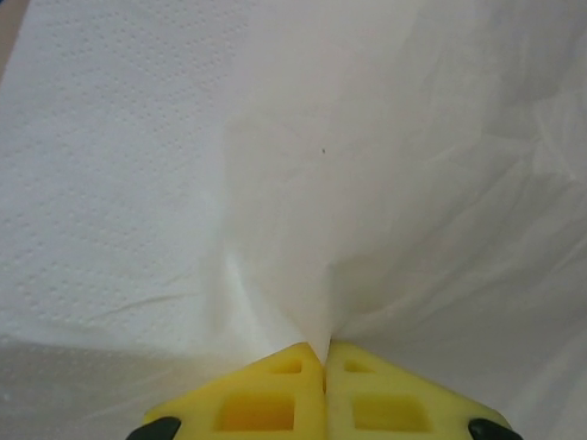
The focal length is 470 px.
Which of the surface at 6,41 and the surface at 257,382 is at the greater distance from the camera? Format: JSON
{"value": "surface at 6,41"}
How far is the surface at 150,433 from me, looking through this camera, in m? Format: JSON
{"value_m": 0.063}
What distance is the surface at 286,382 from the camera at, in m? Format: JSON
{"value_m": 0.075}
